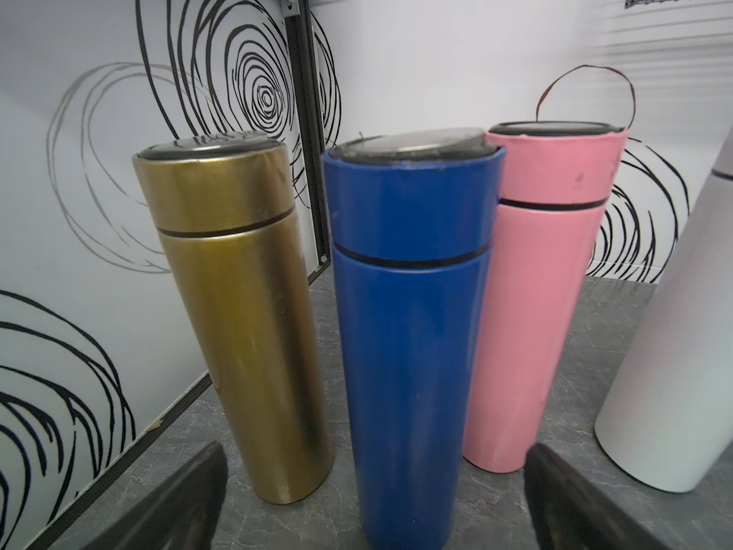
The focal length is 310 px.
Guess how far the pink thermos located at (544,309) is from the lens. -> roughly 0.16 m
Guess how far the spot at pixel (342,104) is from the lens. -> roughly 0.54 m
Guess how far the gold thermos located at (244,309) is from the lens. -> roughly 0.15 m
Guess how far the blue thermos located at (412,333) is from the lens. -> roughly 0.11 m
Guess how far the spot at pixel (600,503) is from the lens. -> roughly 0.06 m
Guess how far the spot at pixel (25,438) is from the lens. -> roughly 0.25 m
